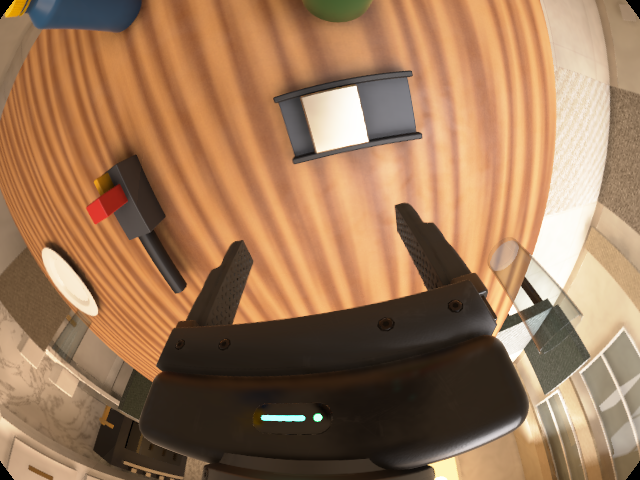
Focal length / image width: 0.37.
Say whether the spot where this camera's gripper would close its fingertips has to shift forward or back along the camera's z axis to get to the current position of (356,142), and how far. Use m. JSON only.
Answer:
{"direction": "forward", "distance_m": 0.060}

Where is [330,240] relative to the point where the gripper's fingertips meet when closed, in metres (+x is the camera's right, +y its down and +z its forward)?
(0.015, 0.004, 0.164)

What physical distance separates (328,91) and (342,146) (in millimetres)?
56

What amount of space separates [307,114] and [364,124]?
55 millimetres

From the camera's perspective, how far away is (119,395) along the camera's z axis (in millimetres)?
1247

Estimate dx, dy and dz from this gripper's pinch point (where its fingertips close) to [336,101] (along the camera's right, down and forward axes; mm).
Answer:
(16, -125, 37)

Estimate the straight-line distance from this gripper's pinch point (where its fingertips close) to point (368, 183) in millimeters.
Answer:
147

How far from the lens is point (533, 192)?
266 millimetres

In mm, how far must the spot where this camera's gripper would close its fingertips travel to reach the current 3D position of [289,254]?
185

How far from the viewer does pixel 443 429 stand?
0.03 metres

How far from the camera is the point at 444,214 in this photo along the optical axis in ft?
0.97

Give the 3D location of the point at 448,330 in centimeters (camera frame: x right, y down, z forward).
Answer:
(3.3, 2.3, 5.1)

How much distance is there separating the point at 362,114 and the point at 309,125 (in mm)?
52

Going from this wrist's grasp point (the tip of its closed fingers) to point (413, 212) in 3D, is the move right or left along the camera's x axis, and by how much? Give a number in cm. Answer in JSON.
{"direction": "right", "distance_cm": 5.5}

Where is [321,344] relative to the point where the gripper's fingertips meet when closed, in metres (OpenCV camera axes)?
(0.001, 0.032, -0.095)

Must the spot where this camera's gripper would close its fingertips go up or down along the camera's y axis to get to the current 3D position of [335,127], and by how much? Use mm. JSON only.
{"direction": "up", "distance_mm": 104}

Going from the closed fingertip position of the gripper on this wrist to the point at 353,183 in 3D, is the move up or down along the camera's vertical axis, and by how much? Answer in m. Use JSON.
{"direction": "up", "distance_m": 0.064}

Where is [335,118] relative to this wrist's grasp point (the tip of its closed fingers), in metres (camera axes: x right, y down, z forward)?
(0.015, -0.111, 0.047)

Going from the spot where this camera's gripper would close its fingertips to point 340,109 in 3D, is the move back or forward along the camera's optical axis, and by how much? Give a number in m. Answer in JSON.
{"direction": "forward", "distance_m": 0.042}

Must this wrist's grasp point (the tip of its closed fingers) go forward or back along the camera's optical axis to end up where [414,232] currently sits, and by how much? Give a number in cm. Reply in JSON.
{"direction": "back", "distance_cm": 4.2}
